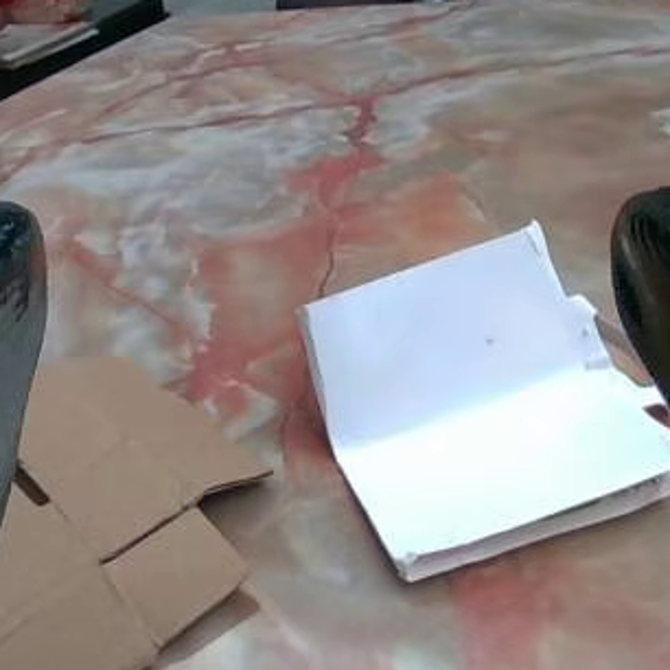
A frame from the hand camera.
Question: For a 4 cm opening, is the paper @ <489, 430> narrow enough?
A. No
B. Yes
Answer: A

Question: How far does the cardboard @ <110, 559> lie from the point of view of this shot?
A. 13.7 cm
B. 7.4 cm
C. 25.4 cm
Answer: C

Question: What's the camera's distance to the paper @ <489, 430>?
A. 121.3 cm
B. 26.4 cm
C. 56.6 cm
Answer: B

